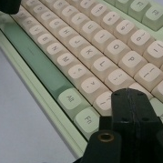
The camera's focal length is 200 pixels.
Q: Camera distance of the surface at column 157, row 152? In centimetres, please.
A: 6 cm
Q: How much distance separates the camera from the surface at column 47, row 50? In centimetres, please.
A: 19 cm
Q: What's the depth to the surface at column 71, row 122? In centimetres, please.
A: 14 cm
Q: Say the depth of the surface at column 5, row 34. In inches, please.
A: 9 in
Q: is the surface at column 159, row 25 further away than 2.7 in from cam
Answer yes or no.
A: yes
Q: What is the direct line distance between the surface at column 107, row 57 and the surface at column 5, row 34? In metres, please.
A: 0.13 m
